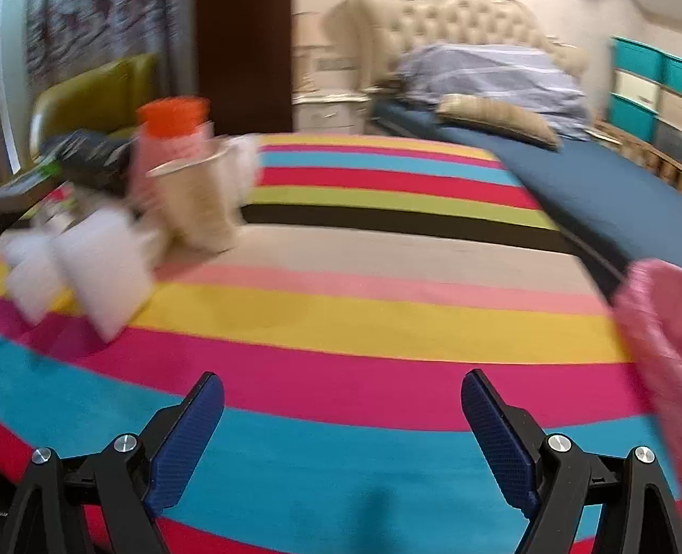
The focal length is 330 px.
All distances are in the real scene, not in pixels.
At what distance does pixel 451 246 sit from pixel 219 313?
0.193 meters

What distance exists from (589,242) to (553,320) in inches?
25.06

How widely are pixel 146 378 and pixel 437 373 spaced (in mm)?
167

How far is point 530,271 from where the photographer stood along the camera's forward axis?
0.248m

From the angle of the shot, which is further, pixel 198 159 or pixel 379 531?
pixel 198 159

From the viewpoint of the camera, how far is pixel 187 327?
19.5 centimetres

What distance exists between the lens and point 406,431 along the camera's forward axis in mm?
144

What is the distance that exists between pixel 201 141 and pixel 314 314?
165 millimetres

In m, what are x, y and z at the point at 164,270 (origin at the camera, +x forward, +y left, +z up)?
(0.243, 0.144, 0.007)

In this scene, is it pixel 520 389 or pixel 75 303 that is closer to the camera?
pixel 520 389

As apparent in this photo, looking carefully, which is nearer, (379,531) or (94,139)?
(379,531)

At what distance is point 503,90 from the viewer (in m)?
1.441

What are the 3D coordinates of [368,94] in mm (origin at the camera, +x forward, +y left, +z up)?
(1825, -168, 1131)

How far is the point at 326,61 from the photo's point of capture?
1.735 m

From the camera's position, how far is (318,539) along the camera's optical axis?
10.3 cm

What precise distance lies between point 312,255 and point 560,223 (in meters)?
0.767

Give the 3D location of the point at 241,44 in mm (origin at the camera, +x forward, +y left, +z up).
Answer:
(681, 259, 612)

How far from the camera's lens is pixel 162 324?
19.6 cm

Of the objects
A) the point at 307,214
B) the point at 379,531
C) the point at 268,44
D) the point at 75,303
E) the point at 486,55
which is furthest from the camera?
the point at 486,55

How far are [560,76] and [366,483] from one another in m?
2.332

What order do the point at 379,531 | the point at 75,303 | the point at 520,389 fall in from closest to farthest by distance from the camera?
the point at 379,531 < the point at 520,389 < the point at 75,303

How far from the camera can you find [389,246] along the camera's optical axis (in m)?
0.269

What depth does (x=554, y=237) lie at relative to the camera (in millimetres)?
296
